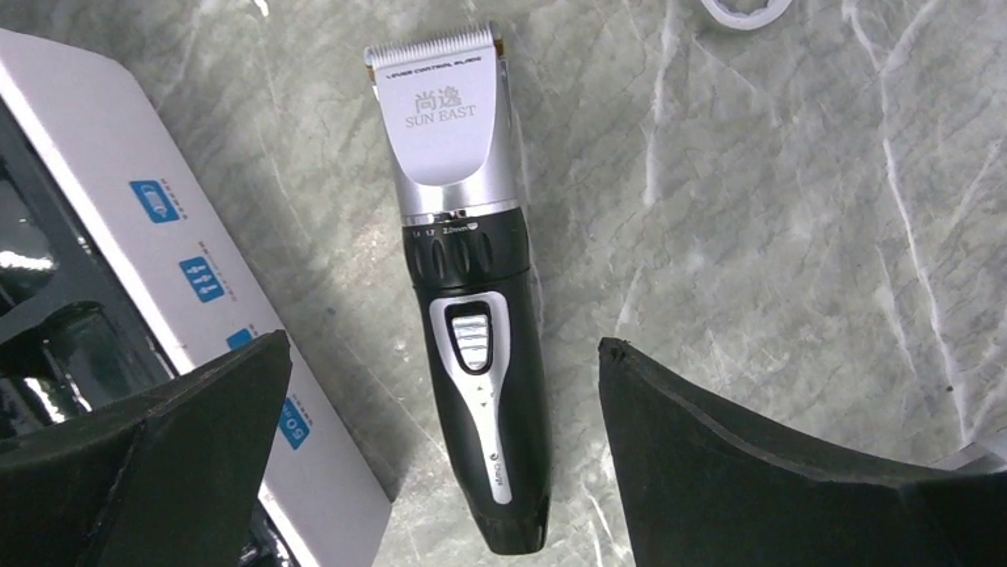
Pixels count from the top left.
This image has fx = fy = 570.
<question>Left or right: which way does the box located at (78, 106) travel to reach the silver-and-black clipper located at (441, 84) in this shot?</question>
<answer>right</answer>
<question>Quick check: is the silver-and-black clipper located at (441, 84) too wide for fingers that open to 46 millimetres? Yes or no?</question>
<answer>No</answer>
